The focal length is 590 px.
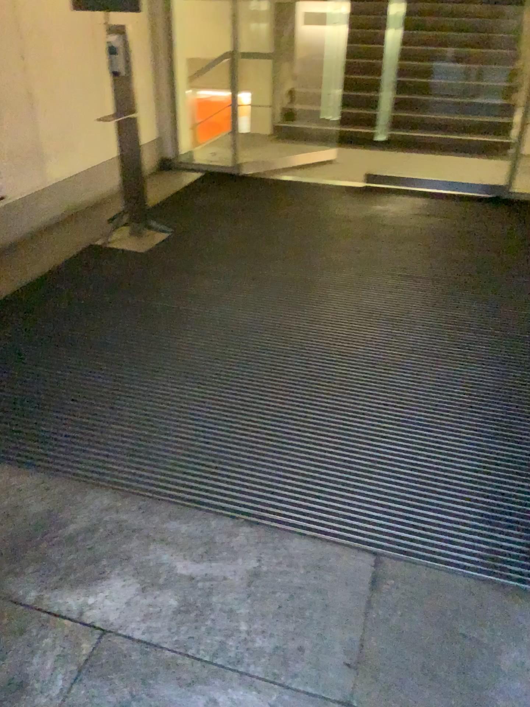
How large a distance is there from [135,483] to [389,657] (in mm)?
1005

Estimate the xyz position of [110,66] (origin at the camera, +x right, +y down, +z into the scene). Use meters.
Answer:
(-1.01, -1.83, 3.84)

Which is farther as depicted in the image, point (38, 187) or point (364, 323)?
point (38, 187)

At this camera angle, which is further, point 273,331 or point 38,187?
point 38,187

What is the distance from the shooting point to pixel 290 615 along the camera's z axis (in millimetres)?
1634

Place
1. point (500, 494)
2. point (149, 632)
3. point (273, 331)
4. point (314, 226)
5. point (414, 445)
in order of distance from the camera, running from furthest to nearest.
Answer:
point (314, 226), point (273, 331), point (414, 445), point (500, 494), point (149, 632)

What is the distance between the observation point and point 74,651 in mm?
1533

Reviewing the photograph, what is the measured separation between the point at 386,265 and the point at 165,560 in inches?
104

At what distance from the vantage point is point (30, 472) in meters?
2.11

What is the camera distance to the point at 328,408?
8.19 feet

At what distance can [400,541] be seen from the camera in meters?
1.87

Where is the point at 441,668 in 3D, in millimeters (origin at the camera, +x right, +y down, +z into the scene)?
(459, 832, 1512)

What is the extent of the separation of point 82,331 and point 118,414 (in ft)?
2.50

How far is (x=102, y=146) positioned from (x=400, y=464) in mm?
3732

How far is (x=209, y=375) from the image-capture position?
2701 mm

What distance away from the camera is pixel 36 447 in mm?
2221

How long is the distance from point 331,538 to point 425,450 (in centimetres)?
60

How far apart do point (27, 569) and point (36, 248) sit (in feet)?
8.83

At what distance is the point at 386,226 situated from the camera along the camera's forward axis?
4.50 metres

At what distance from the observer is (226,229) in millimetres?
4379

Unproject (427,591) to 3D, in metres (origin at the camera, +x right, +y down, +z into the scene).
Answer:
(0.48, 0.72, 1.71)

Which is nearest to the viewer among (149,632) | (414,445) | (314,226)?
(149,632)

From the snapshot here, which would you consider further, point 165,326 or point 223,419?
point 165,326
